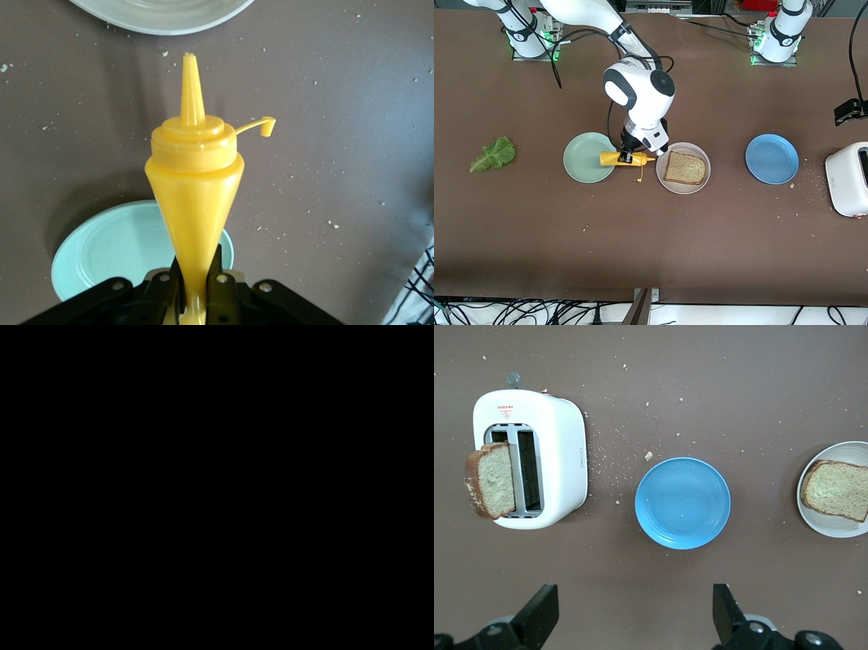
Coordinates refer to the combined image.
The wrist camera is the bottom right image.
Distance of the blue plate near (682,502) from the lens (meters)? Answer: Maybe 0.564 metres.
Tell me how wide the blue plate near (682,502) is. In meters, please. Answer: 0.200 metres wide.
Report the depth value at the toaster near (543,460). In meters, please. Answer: Close to 0.402 metres.
